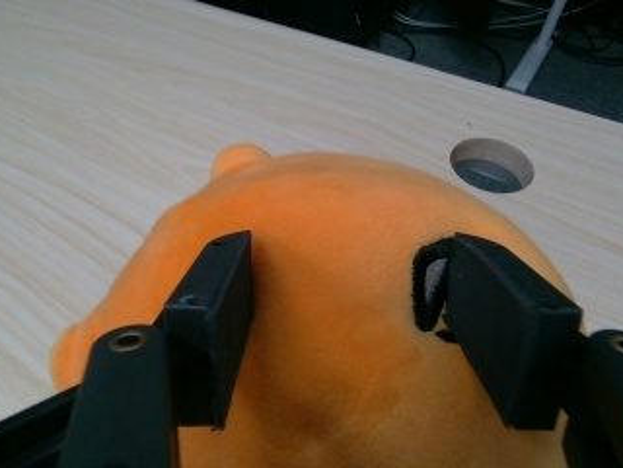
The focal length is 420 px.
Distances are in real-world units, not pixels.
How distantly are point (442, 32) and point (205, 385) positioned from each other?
1924 millimetres

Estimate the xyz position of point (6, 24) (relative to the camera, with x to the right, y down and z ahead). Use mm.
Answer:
(-267, -183, 365)

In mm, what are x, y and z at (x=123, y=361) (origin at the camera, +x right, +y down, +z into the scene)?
(-27, 18, 61)

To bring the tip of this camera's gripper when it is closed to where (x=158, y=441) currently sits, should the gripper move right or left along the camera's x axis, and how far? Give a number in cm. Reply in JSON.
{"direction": "left", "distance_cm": 2.6}

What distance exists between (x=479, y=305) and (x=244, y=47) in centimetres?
31.5

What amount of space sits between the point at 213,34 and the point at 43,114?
14.8 centimetres

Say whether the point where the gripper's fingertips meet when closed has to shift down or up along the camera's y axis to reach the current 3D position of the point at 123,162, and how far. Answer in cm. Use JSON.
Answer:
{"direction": "up", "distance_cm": 5.0}

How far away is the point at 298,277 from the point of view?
0.340 ft

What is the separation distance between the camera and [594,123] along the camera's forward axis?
282 millimetres

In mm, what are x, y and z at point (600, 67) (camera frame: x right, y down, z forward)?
(1072, -618, 1562)

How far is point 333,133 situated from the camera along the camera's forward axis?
273 mm

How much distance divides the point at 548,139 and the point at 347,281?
0.235 metres

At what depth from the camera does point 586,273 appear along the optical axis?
208mm

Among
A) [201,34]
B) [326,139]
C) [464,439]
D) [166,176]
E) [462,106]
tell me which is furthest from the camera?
[201,34]

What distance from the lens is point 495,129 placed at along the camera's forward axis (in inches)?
10.91

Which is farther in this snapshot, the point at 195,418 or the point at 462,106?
the point at 462,106

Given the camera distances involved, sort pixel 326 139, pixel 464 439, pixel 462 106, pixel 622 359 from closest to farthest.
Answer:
pixel 622 359, pixel 464 439, pixel 326 139, pixel 462 106

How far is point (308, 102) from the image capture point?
0.965 feet

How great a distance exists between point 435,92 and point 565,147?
0.093m

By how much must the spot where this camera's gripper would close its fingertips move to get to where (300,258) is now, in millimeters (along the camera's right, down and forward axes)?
(-11, 0, -7)

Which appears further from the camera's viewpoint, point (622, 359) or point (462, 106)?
point (462, 106)

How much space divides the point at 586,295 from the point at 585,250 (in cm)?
2.8

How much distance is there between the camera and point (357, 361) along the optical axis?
95 mm

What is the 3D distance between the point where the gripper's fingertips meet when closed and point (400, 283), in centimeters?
1.9

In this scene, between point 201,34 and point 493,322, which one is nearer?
point 493,322

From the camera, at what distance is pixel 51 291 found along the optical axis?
0.659ft

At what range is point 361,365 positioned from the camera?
9.4cm
